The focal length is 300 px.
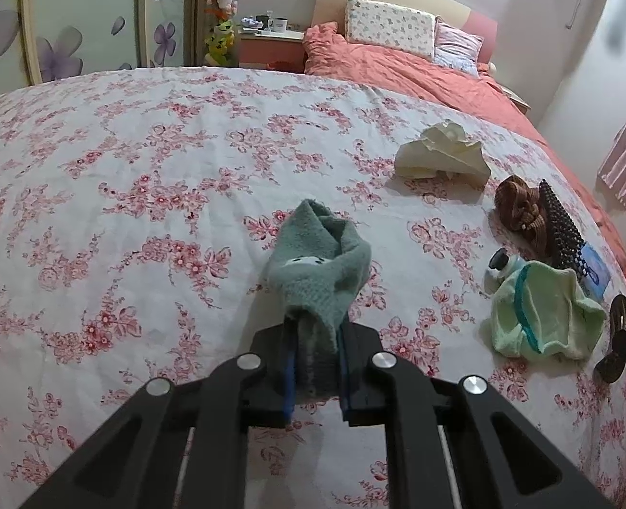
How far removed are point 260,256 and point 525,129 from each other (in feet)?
5.76

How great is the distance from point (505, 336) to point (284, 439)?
134 mm

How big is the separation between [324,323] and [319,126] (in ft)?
0.71

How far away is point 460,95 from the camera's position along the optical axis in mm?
1266

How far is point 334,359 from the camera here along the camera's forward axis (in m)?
0.09

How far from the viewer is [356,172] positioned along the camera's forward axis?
0.22 m

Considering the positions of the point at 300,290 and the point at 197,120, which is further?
the point at 197,120

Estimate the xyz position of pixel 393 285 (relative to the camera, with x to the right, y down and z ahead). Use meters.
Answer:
(0.046, 0.018, 0.164)

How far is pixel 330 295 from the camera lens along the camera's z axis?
3.91 inches

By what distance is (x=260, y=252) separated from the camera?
16.3 cm

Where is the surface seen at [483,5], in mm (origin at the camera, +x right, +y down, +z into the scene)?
(1349, -1923, 1383)

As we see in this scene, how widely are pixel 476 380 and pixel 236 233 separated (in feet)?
0.47

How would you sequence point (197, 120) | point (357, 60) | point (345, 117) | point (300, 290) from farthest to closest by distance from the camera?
point (357, 60) → point (345, 117) → point (197, 120) → point (300, 290)

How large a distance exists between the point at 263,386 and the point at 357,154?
21.2 cm

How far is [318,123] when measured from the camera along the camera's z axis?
0.26 metres

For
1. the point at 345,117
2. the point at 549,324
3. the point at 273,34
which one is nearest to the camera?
the point at 549,324

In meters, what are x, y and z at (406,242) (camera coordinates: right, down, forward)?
(0.061, -0.008, 0.186)

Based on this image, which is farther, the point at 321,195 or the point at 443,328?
the point at 321,195

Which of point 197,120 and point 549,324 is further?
point 197,120

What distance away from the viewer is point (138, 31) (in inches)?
36.57

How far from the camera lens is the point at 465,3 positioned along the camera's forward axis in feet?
4.60

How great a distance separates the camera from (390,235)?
18.7 centimetres

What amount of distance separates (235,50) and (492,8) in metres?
2.07
